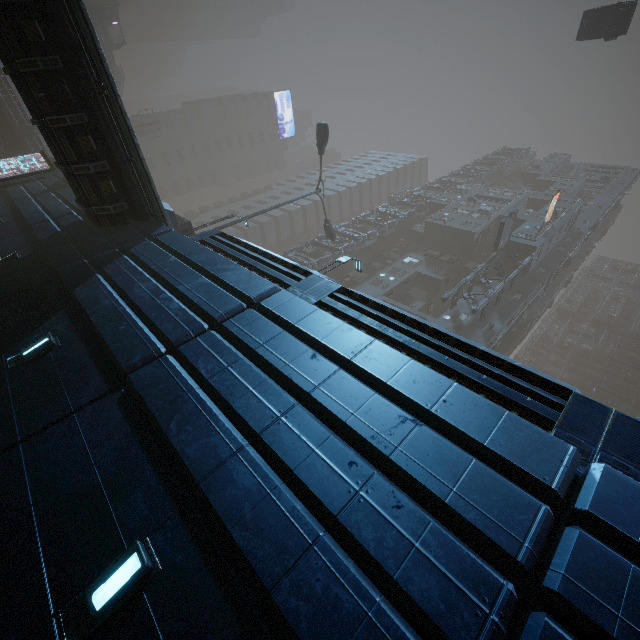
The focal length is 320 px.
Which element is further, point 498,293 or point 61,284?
point 498,293

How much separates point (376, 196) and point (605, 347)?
50384 millimetres

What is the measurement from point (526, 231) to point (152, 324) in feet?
123

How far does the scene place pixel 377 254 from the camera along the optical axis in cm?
3859

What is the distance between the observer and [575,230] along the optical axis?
39000 millimetres

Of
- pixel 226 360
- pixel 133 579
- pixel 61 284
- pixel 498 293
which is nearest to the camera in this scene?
pixel 133 579

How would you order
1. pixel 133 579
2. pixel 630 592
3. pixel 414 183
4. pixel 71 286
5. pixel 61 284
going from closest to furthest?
pixel 630 592 → pixel 133 579 → pixel 71 286 → pixel 61 284 → pixel 414 183

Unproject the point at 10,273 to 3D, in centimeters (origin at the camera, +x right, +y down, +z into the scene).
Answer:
(-960, -144, 992)

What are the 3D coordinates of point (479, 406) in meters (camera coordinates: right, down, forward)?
(2.23, 1.21, 4.46)

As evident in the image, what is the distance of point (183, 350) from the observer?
19.6ft

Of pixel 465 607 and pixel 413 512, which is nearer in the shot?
pixel 465 607

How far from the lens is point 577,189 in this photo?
1848 inches

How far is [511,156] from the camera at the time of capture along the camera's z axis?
57156mm

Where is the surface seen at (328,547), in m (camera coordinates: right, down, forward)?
(0.09, 2.36, 3.31)

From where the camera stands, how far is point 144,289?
7.93m

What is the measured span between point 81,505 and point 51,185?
2165 centimetres

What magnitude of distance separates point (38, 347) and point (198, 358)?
3692mm

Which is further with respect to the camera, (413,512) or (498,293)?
(498,293)

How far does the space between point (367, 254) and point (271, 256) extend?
2921 centimetres

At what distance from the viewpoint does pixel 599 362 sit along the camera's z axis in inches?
2146

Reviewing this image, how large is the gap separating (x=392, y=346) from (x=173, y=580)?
4.96 m

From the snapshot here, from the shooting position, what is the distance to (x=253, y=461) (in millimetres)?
4129

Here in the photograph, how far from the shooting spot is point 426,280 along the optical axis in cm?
3441
